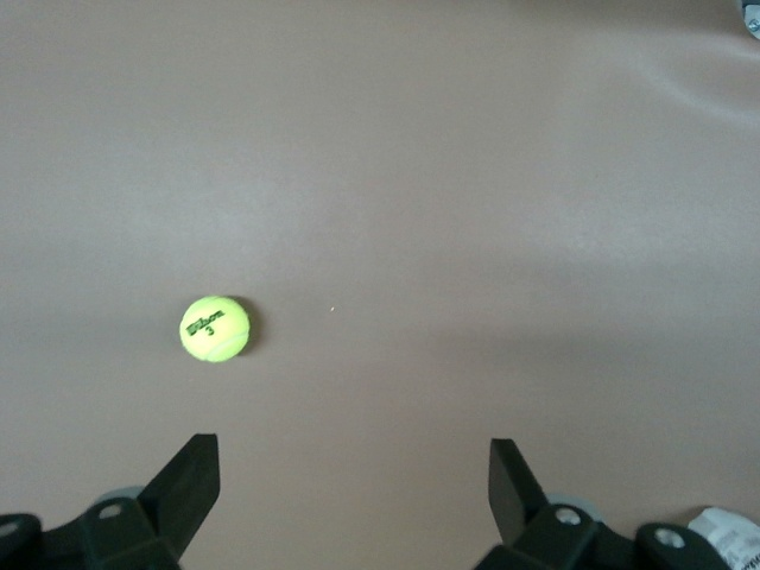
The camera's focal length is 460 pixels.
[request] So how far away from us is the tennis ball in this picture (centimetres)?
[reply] 45.8
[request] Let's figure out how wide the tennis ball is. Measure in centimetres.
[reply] 6.8
